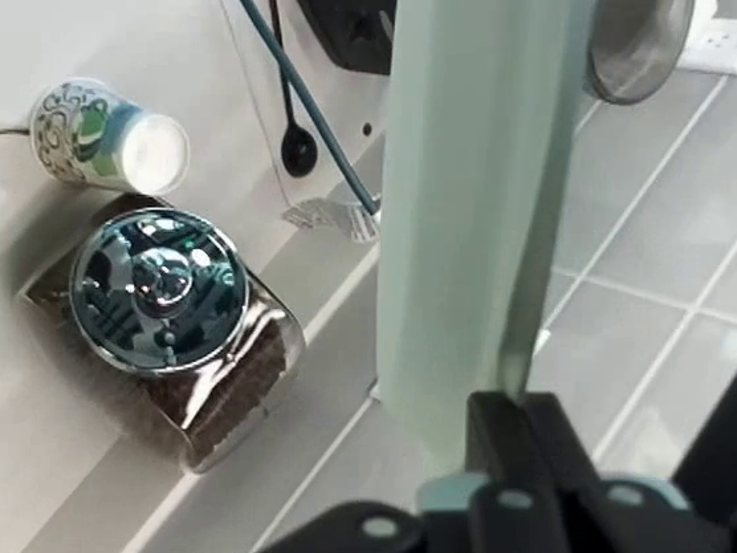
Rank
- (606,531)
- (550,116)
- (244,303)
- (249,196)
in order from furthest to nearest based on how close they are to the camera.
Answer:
1. (249,196)
2. (244,303)
3. (550,116)
4. (606,531)

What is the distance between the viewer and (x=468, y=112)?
164 mm

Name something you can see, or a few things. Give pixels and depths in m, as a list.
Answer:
- mirrored lid (153,333): 0.692 m
- pale plate (483,153): 0.163 m
- patterned cup (84,134): 0.737 m
- jar (239,401): 0.753 m
- spoon (297,147): 0.966 m

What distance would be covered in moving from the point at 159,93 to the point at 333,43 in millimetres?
186

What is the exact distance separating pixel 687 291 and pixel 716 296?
23mm

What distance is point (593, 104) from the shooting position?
96.9 cm

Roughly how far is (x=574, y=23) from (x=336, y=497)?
0.667 meters

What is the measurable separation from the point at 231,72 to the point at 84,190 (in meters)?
0.181

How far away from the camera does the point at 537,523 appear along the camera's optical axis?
0.396 feet

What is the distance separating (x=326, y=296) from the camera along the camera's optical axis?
929mm

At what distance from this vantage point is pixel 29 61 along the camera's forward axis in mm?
760

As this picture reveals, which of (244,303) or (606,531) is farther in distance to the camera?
(244,303)

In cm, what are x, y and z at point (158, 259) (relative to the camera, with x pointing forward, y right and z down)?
(70.5, -15.3, -1.2)

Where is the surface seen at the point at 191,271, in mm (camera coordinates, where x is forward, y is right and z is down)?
(709, -130, -3)

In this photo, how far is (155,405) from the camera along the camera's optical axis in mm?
708

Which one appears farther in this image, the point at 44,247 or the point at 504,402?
the point at 44,247

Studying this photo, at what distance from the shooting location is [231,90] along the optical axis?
904 millimetres

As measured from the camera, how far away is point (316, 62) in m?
0.970
